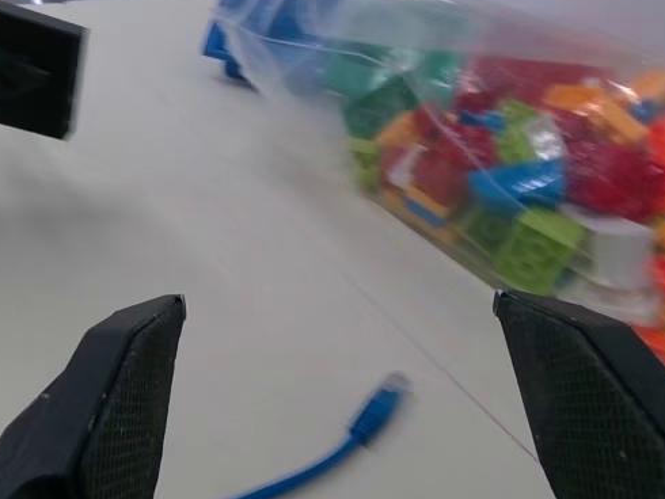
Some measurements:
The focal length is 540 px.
- Tell me how far into the scene the spot at column 662, row 280 sits, measured from the camera.
- Around 27.6 cm
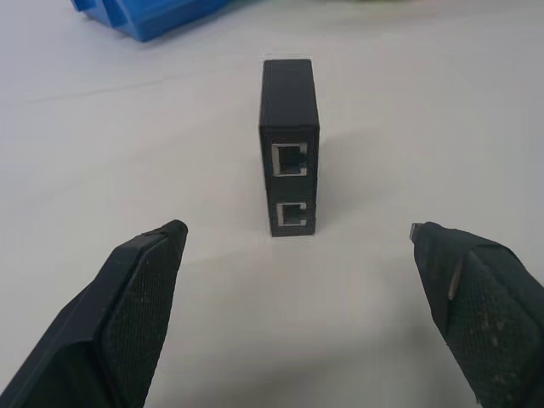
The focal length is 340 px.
- Tell me how far into the scene the spot at column 335, row 367 sits, measured from the camera.
- Around 9.6 cm
